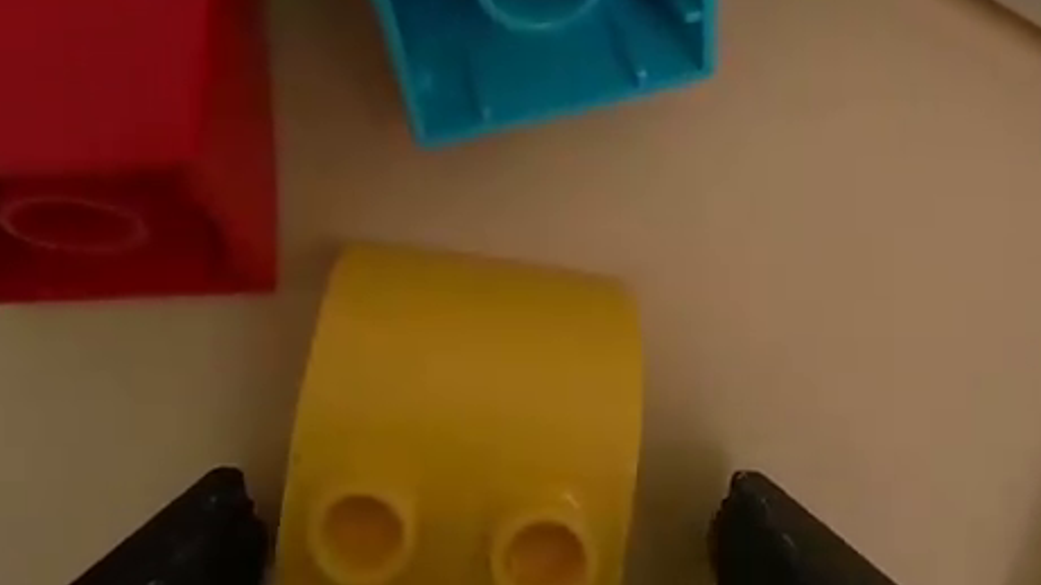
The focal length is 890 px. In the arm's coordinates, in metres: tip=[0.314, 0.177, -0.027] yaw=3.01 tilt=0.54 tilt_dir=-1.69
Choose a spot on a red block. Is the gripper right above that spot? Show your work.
Red block: pixel (57, 82)
Where the gripper would land: (484, 520)
Gap right in the picture ≈ -0.032 m
Gap up in the picture ≈ 0.041 m
Picture right, in the arm's axes = (cos(yaw), sin(yaw)) = (cos(3.01), sin(3.01)) = (-0.991, 0.131)
Picture up, in the arm's axes = (-sin(yaw), cos(yaw)) = (-0.131, -0.991)
Move = gap right · picture right + gap up · picture up = -0.032 · (-0.991, 0.131) + 0.041 · (-0.131, -0.991) = (0.026, -0.045) m
Goal = tip + move = (0.314, 0.177) + (0.026, -0.045) = (0.340, 0.132) m
Length of the move = √(0.026² + (-0.045)²) = 0.052 m
Lined up (within 0.02 m)? 0.052 ≥ 0.02, so no
